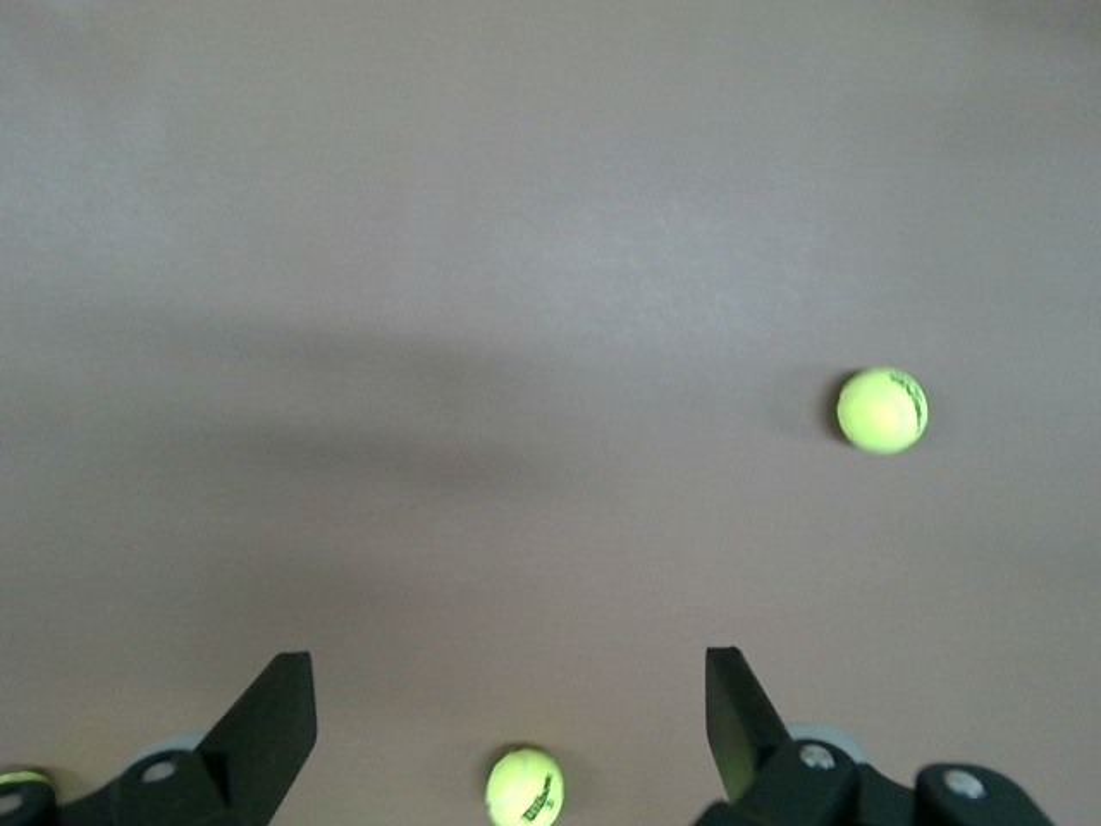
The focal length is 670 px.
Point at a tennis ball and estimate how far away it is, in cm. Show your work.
Position in the image: (881, 405)
Edges: (883, 369), (883, 453)
Size in pixels = 453 - 369 = 84 px
Physical size ≈ 6.7 cm
Distance from the camera = focal length · physical size / size in pixels = 670 · 6.7 / 84 = 53.4 cm
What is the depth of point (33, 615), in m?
0.60
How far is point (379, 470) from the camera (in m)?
0.58
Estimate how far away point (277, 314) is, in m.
0.56
